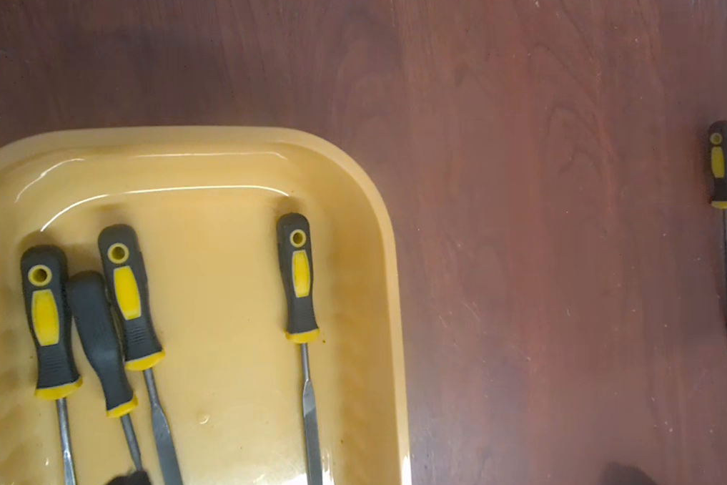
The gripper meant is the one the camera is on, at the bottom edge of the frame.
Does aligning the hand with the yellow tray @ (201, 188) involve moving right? no
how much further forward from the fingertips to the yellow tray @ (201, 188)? ~157 millimetres
